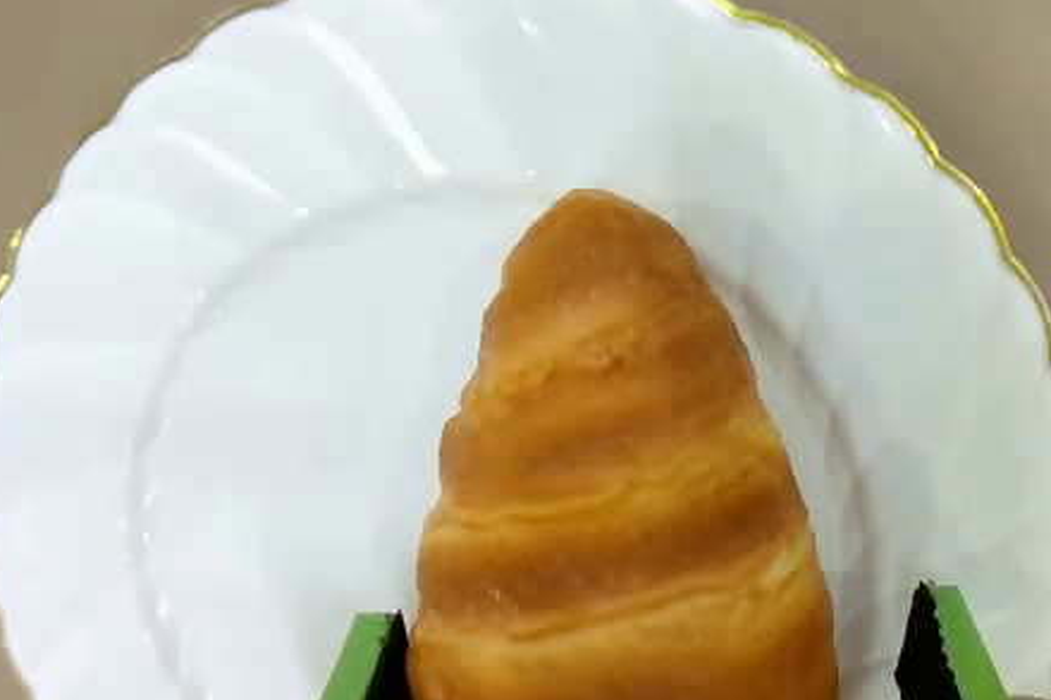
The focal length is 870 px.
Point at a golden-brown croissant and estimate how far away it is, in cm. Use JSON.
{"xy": [627, 584], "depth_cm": 11.5}
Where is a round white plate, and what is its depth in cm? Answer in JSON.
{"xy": [259, 285], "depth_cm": 14.8}
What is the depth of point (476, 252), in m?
0.14
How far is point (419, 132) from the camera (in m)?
0.14
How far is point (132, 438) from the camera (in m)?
0.15
